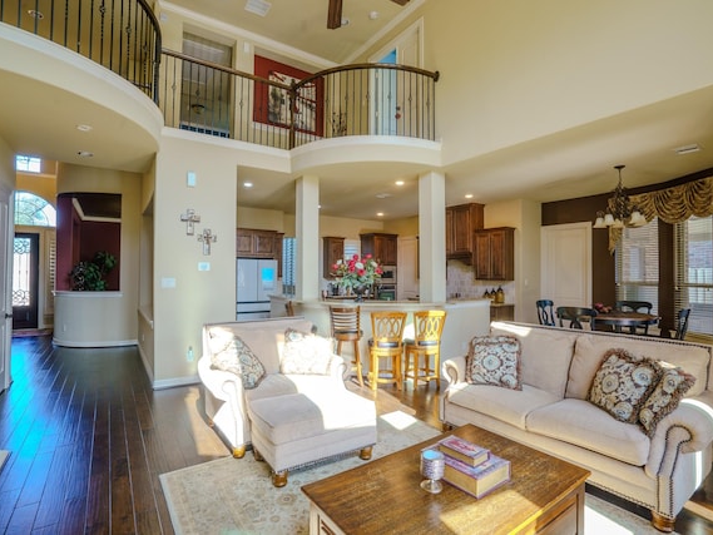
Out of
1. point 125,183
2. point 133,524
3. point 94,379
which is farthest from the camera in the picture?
point 125,183

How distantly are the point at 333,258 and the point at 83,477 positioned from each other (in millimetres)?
6693

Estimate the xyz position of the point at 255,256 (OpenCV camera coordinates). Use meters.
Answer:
(-2.07, -0.23, 7.70)

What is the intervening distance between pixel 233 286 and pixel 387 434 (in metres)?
2.95

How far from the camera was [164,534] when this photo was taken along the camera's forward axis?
2.05m

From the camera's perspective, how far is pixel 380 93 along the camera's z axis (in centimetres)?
625

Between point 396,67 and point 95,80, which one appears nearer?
point 95,80

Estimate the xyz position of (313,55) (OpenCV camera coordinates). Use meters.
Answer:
(-0.83, -4.14, 7.38)

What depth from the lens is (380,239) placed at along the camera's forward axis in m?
9.32

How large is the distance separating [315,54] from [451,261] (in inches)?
200

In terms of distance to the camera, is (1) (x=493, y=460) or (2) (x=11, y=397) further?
(2) (x=11, y=397)

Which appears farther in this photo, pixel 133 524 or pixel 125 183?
pixel 125 183

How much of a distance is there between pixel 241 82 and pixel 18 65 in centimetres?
427

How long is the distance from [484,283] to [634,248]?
2.60 metres

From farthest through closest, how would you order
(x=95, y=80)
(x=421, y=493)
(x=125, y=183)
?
(x=125, y=183)
(x=95, y=80)
(x=421, y=493)

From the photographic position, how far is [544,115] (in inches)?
153

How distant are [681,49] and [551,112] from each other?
102 cm

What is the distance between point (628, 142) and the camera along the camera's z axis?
4096 millimetres

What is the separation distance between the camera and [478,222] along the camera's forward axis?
7.77 metres

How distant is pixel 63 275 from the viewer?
767 centimetres

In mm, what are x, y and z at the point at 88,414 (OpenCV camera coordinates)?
(-2686, 1468, 3772)

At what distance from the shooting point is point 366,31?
6.67 m

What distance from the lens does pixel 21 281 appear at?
9.01 m
